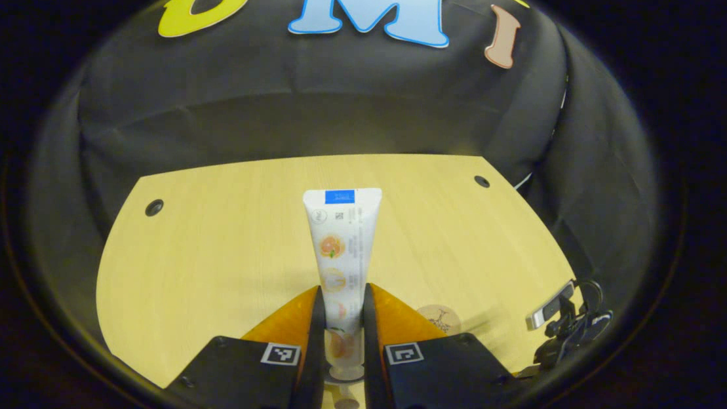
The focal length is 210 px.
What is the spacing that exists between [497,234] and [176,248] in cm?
74.7

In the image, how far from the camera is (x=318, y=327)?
8.9cm

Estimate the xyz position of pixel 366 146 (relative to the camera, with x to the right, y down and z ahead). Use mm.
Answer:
(10, -188, 575)

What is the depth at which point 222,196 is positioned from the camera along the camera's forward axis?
401 millimetres

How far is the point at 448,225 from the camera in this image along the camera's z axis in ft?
1.47

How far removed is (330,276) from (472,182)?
0.62 meters

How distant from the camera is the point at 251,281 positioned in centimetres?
28.6

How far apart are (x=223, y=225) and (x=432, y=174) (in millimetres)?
558

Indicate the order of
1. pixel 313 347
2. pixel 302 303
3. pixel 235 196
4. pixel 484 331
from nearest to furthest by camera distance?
pixel 313 347, pixel 302 303, pixel 484 331, pixel 235 196

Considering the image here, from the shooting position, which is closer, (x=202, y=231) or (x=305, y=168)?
(x=202, y=231)

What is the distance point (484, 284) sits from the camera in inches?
13.66

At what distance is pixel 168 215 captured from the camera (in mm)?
328

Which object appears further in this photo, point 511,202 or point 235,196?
point 511,202

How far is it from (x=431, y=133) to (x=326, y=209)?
0.59 metres

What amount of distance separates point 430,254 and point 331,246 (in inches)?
13.20

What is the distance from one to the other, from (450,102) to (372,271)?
529 mm

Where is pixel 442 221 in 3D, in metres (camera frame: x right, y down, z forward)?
(0.183, 0.044, 0.453)

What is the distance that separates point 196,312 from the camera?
0.703 ft

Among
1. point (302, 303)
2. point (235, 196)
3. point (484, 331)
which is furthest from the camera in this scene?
point (235, 196)

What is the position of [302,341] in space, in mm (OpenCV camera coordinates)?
(-26, 72, 73)

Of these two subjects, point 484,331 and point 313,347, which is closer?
point 313,347

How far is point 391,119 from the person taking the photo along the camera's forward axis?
1.677ft

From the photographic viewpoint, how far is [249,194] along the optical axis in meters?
0.42
